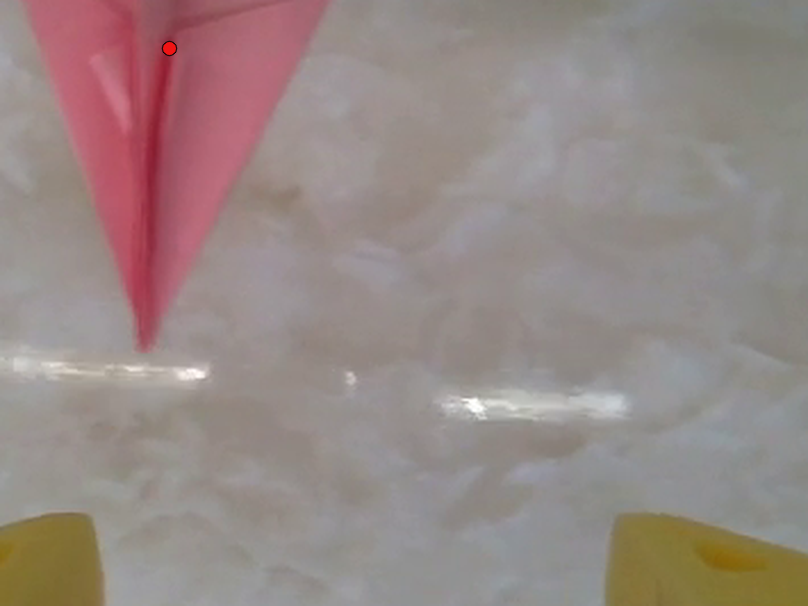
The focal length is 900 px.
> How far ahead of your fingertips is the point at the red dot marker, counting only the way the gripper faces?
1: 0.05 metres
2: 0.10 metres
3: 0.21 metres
3
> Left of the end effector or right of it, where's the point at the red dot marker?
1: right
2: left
2
